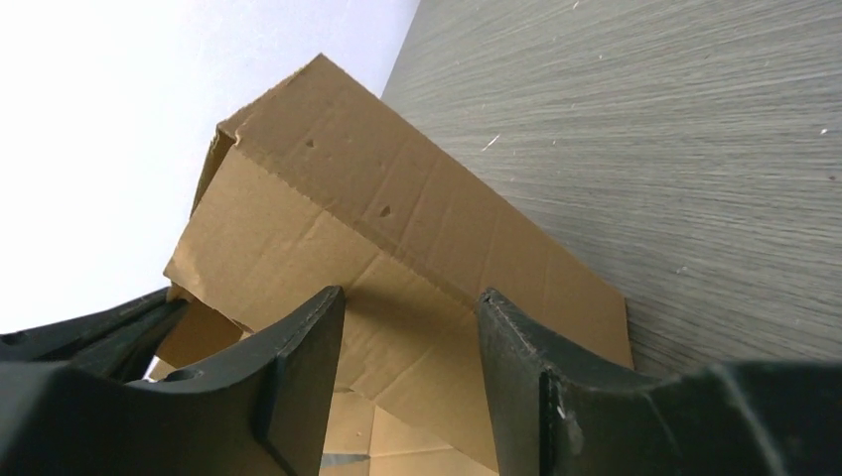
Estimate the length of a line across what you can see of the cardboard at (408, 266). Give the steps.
Actual span ≈ 8.7 cm
Endpoints: (343, 348), (478, 179)
Span in the image = √((478 − 343)² + (348 − 179)²) = 216 px
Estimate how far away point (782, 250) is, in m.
0.160
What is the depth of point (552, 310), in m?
0.170
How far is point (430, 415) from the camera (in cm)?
17.4
